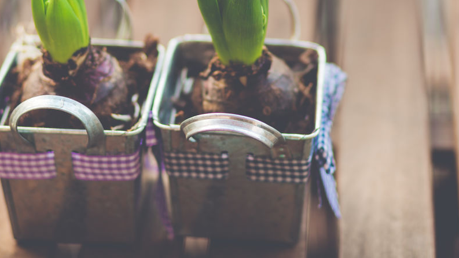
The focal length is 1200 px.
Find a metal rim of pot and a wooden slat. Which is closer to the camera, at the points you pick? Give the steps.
Metal rim of pot: at (66, 101), depth ≈ 62.1 cm
Wooden slat: at (382, 76), depth ≈ 81.6 cm
Comparison: 62.1 < 81.6
Closer to the camera: metal rim of pot
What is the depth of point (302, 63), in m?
0.699
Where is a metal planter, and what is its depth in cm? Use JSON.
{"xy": [235, 150], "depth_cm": 64.3}
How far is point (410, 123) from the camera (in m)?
0.780
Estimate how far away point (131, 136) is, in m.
0.637
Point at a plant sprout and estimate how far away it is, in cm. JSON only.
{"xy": [234, 4], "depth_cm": 62.2}
